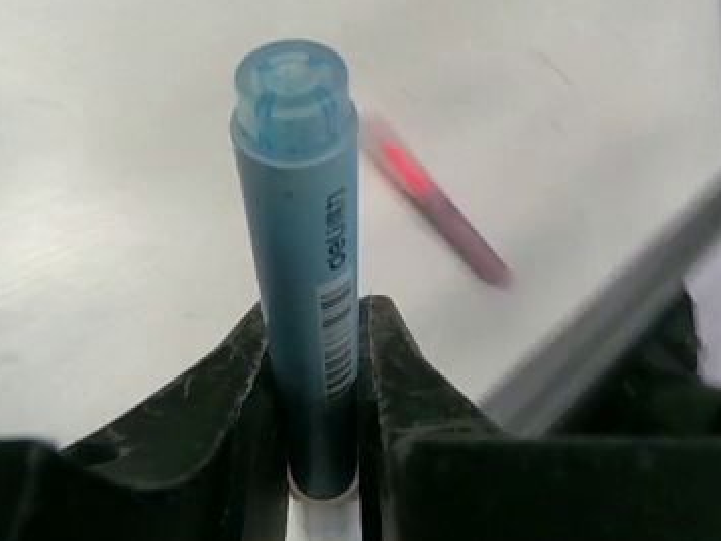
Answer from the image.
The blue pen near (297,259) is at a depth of 72 mm.
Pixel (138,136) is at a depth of 233 mm.
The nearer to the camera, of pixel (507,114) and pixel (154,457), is pixel (154,457).
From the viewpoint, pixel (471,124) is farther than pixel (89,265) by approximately 122 mm.
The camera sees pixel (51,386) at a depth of 225 mm.
